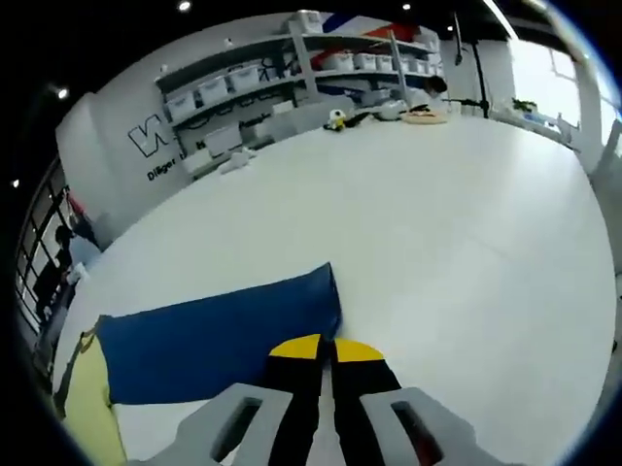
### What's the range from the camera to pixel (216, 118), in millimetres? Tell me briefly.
The distance from the camera to pixel (216, 118) is 1871 mm.

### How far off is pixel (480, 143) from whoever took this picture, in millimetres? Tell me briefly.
The z-distance from the camera to pixel (480, 143) is 385 mm.

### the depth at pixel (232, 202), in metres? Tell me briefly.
From where the picture was taken, pixel (232, 202) is about 0.395 m away.

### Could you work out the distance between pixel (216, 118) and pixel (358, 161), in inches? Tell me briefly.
Going straight from pixel (216, 118) to pixel (358, 161) covers 93.7 in.

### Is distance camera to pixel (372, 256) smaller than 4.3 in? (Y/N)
N

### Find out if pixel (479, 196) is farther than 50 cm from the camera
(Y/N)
N

